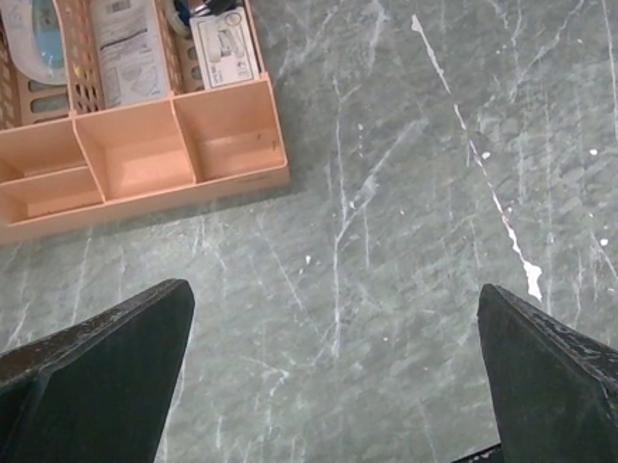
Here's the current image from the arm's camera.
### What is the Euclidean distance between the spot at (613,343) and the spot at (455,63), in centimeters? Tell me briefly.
As the crow flies, the spot at (613,343) to the spot at (455,63) is 31.9 centimeters.

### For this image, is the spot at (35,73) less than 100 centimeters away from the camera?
yes

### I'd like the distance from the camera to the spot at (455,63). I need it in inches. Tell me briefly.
The spot at (455,63) appears at a camera distance of 22.3 inches.

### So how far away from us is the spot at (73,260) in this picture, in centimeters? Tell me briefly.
The spot at (73,260) is at a depth of 52.4 centimeters.

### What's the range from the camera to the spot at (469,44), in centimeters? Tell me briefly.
The spot at (469,44) is at a depth of 57.3 centimeters.

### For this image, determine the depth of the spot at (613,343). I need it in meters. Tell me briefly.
The spot at (613,343) is at a depth of 0.485 meters.

